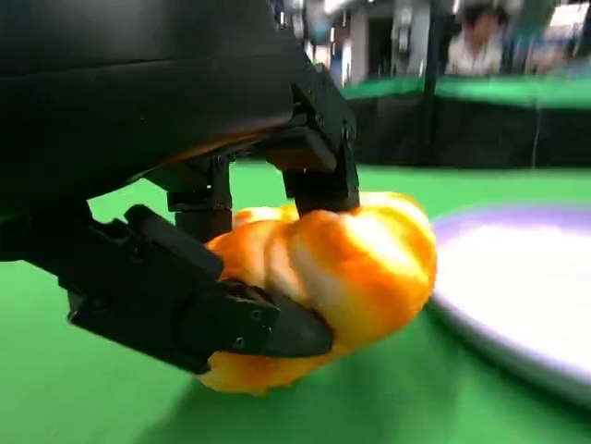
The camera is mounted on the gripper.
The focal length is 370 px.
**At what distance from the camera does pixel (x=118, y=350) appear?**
18.9 centimetres.

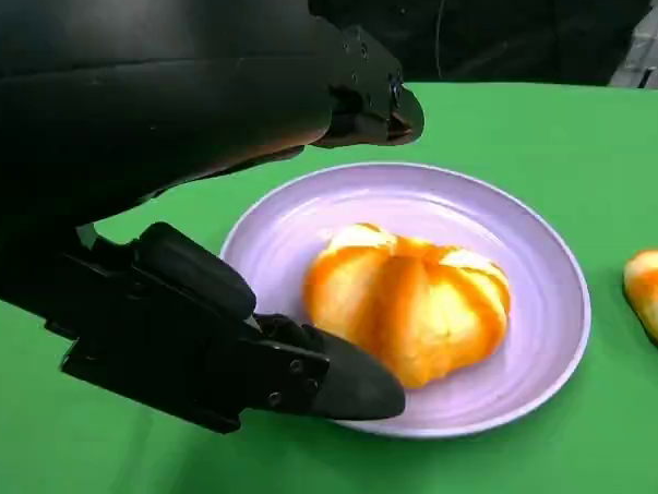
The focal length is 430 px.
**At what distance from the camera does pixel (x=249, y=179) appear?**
34.8 centimetres.

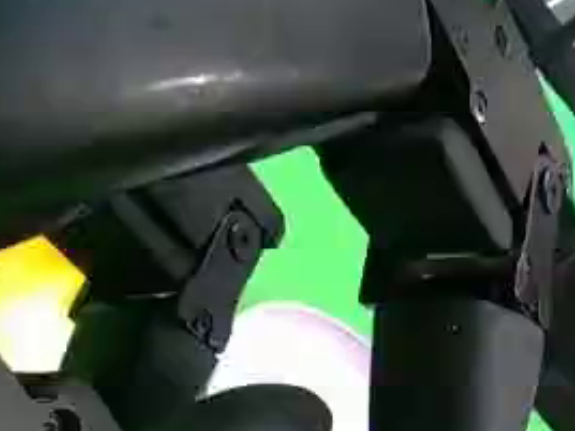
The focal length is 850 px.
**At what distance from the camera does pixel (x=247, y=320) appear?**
36.9 centimetres.

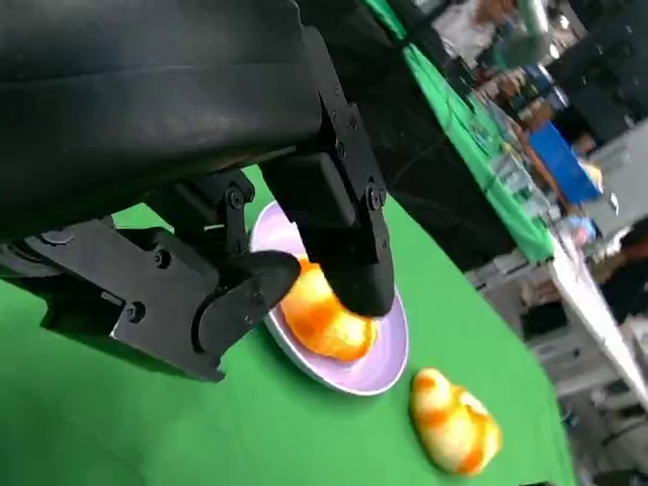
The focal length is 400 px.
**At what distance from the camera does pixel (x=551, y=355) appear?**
139.5 centimetres.

